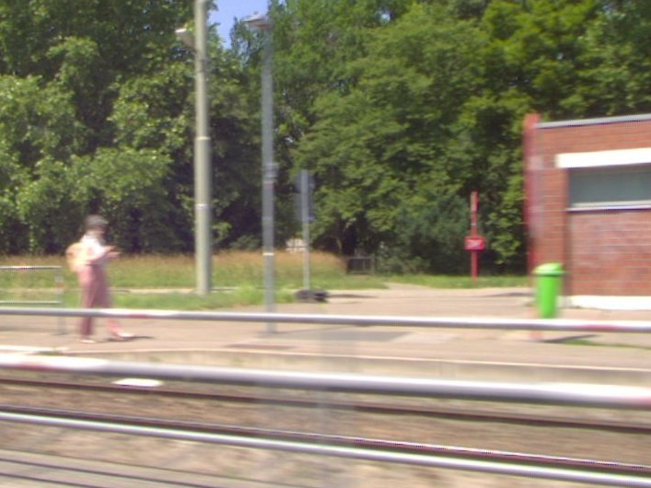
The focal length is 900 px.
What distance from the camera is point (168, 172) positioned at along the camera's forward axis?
42.4 meters

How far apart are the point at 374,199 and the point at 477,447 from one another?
38.9 metres

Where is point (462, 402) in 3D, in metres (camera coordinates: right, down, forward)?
(1.29, 1.51, 9.35)

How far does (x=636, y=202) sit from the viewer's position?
1785 centimetres

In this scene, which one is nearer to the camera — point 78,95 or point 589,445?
point 589,445

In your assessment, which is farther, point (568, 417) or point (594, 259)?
point (594, 259)

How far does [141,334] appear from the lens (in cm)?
1342

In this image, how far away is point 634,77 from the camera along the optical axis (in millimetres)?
39874

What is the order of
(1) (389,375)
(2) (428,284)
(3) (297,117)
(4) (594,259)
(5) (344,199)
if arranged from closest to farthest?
(1) (389,375) < (4) (594,259) < (2) (428,284) < (5) (344,199) < (3) (297,117)

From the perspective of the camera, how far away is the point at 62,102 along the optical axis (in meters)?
42.3

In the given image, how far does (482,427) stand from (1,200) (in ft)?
116

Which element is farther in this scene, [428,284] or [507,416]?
[428,284]

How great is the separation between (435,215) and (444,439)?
34064 mm

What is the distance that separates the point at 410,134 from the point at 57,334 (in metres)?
31.9

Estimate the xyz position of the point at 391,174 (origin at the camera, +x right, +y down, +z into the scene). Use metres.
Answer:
(2.81, -3.05, 43.38)

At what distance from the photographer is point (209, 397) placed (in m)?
8.79

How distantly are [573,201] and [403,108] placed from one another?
25483 millimetres

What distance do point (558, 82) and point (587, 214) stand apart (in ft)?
77.8

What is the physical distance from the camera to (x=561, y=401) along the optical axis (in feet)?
30.3

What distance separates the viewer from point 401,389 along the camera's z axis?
9686 millimetres

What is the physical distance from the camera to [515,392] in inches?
367

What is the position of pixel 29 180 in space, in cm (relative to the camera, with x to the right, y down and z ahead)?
(-1381, -292, 4073)

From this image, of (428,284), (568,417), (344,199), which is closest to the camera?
(568,417)
